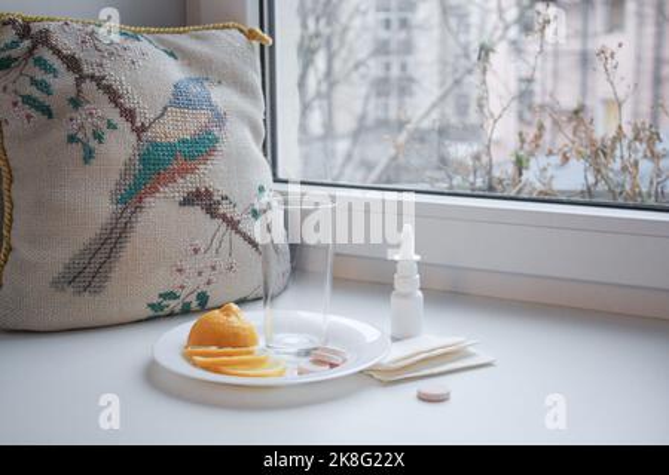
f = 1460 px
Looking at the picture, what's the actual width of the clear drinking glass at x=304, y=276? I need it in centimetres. Around 5.8 centimetres
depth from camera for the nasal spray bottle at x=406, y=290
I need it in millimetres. Around 1304 millimetres
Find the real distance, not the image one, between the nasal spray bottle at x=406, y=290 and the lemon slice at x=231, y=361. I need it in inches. Around 7.5 inches
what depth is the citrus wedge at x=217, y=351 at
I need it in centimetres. Around 121.8 centimetres
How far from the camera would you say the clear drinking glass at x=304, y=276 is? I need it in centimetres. Around 124.8 centimetres
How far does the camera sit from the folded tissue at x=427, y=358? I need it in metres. Around 1.240 metres
